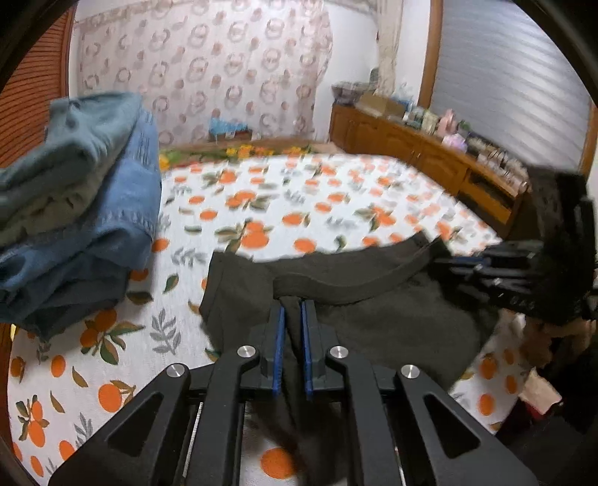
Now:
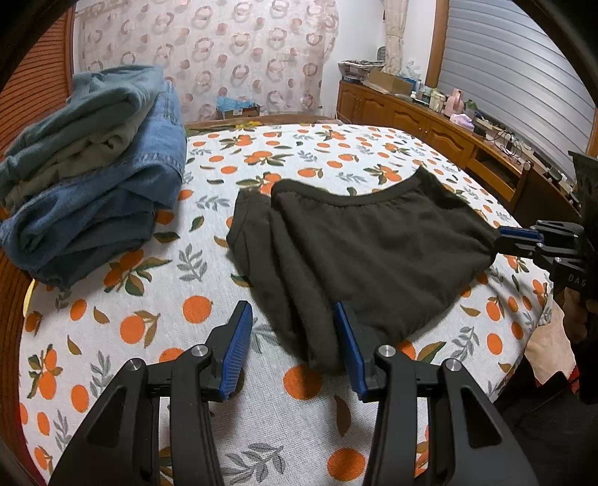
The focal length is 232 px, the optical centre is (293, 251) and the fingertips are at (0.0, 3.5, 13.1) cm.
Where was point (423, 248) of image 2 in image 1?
[411, 317]
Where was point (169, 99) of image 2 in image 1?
[145, 134]
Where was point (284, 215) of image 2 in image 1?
[262, 286]
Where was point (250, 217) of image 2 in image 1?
[225, 285]
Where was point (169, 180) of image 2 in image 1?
[136, 245]
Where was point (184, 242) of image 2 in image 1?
[157, 306]
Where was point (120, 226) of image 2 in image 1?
[92, 286]
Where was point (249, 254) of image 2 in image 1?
[223, 328]
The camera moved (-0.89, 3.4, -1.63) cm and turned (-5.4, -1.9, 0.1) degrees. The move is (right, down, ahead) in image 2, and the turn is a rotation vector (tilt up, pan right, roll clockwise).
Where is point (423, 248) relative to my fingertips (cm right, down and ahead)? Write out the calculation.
In image 1: (411, 317)
Lens distortion: too large to triangulate
Depth ~ 16.4 cm
Right of the camera ~ 10.4 cm
Down from the camera ~ -0.2 cm
From the fingertips = (right, down, depth) - fingertips = (10.4, -0.2, 16.4) - (0.0, 3.5, 13.1) = (10.4, -3.7, 3.3) cm
Would the fingertips close on that exact spot? no
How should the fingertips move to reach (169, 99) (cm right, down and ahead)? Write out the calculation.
In image 1: (145, 134)
Lens distortion: too large to triangulate
Depth ~ 19.0 cm
Right of the camera ~ -13.8 cm
Down from the camera ~ -17.1 cm
From the fingertips = (right, down, depth) - fingertips = (-13.8, -17.1, 19.0) - (0.0, 3.5, 13.1) = (-13.8, -20.6, 5.9) cm
Would the fingertips close on that exact spot? no
